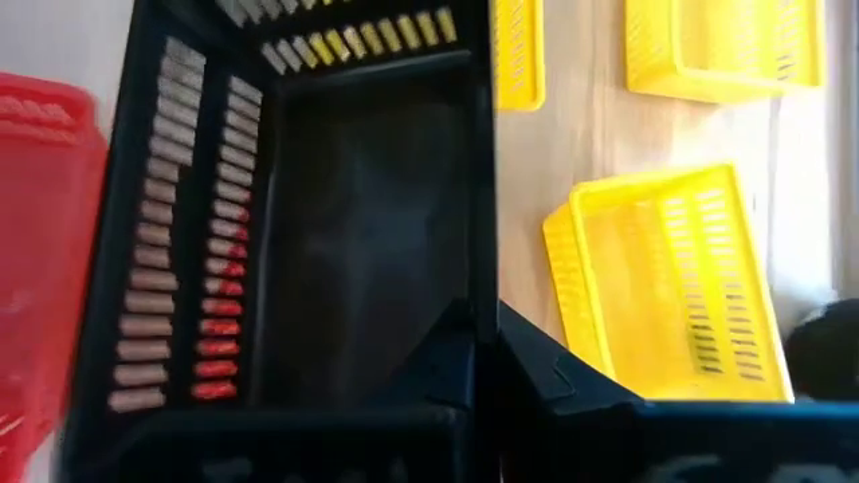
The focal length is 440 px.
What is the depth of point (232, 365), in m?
0.159
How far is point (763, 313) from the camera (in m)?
0.252
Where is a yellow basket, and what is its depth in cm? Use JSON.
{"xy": [661, 286], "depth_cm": 30.4}
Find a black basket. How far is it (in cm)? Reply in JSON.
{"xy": [290, 301], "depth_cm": 16.7}
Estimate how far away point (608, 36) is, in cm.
31.7
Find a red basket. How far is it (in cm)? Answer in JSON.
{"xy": [51, 142], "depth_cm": 21.5}
